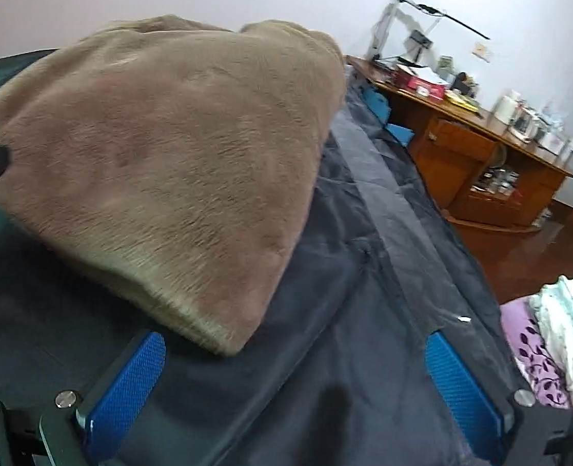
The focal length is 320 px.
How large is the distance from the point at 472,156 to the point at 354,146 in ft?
4.673

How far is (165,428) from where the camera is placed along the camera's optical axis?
0.377 ft

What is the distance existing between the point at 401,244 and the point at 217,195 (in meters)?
0.178

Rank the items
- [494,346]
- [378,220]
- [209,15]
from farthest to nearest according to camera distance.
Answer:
[209,15], [378,220], [494,346]

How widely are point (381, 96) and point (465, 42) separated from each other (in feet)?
2.751

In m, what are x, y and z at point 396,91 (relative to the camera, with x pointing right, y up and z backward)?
(0.477, 0.629, -1.244)

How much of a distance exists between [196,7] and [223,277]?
1684 mm

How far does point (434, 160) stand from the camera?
1.465 m

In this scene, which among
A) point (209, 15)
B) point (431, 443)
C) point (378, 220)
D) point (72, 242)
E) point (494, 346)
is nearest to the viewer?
point (72, 242)

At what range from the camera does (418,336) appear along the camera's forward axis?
18.7 centimetres

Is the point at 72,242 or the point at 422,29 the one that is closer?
the point at 72,242

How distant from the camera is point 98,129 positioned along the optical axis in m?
0.113

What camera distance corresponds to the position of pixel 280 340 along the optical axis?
164 millimetres

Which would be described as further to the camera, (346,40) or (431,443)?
(346,40)

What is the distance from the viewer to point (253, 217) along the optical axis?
134mm

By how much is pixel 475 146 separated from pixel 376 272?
1.558m

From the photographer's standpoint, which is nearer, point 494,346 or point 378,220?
point 494,346

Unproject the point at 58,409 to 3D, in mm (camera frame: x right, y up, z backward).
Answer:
(-58, -44, -55)

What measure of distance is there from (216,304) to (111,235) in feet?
0.165

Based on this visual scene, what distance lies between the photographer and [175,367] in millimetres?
138

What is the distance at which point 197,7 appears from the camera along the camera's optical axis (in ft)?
4.158

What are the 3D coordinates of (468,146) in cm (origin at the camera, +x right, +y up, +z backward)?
(92.0, 45.0, -139.1)

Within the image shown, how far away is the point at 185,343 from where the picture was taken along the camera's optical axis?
14.9 cm
